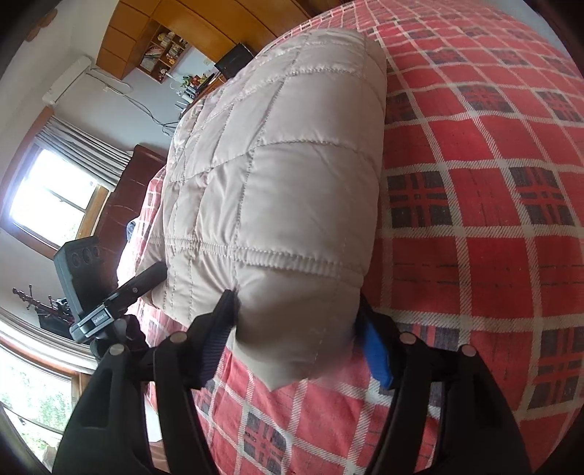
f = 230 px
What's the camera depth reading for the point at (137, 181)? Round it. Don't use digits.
two hundred twenty-three centimetres

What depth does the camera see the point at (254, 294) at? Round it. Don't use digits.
ten centimetres

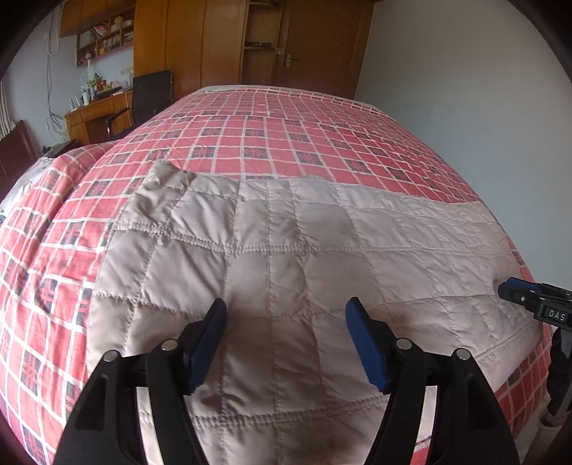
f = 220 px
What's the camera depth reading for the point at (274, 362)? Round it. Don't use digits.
ten centimetres

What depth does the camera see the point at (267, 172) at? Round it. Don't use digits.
thirty-three centimetres

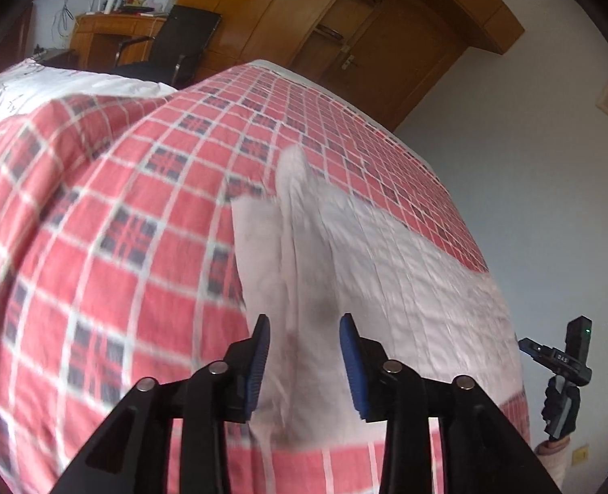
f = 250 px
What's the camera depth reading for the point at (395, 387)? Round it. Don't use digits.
seven centimetres

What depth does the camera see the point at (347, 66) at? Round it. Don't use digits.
two hundred three centimetres

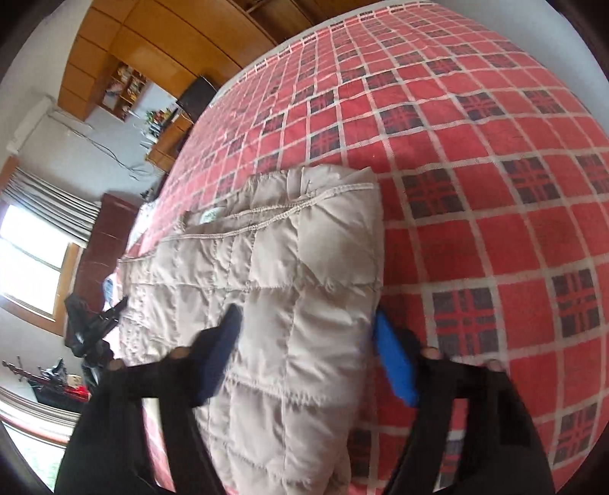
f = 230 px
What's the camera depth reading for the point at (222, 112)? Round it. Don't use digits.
sixty centimetres

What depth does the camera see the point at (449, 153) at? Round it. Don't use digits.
seventeen centimetres

